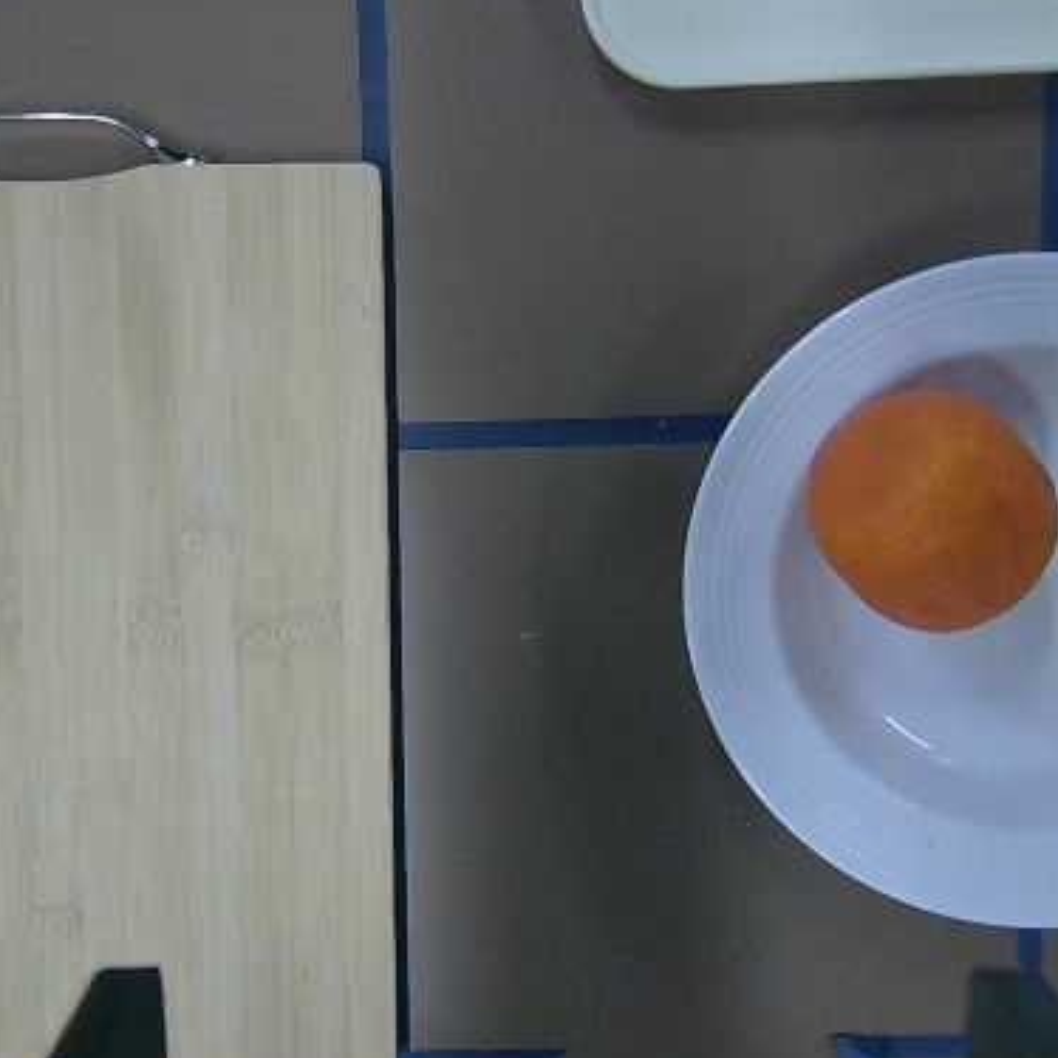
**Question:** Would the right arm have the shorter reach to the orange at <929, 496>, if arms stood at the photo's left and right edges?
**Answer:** yes

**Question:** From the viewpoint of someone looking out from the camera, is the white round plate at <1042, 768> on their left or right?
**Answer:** right

